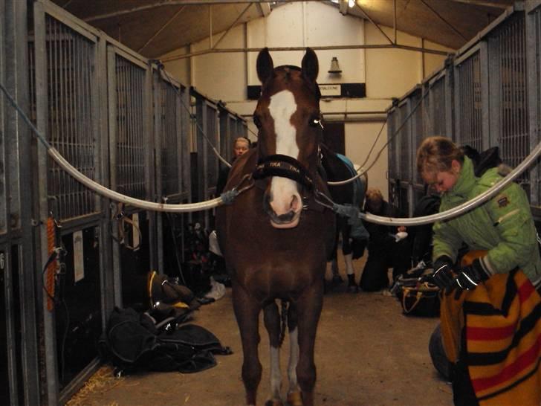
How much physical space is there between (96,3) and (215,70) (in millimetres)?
5399

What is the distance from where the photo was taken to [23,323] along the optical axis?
2.64 m

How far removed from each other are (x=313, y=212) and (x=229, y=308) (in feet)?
9.42

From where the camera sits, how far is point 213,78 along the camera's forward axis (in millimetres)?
13602

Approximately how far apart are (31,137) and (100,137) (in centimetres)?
87

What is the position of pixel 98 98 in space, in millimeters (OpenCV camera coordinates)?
(-1000, -607, 3682)

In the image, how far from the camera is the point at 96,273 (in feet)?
12.0

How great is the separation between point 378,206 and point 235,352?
9.09 ft

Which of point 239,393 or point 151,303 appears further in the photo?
point 151,303

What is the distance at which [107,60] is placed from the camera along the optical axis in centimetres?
392

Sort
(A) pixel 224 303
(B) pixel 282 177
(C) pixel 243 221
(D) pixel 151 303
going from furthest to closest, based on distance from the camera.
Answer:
1. (A) pixel 224 303
2. (D) pixel 151 303
3. (C) pixel 243 221
4. (B) pixel 282 177

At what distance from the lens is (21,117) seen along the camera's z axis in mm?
2592

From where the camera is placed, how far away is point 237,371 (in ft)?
12.0

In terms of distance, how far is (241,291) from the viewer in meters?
2.76

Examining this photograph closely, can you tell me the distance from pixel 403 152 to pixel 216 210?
5.68m

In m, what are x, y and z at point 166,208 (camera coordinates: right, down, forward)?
(-0.40, 0.02, 2.43)

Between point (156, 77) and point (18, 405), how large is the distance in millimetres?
3122

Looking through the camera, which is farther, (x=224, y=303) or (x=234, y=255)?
(x=224, y=303)

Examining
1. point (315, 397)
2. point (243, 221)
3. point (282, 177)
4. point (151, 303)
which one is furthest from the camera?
point (151, 303)

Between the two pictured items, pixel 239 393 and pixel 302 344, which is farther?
pixel 239 393

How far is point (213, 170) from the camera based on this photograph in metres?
7.91

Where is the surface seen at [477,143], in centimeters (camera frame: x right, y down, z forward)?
(145, -42, 445)

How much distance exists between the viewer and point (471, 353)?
2.48 m
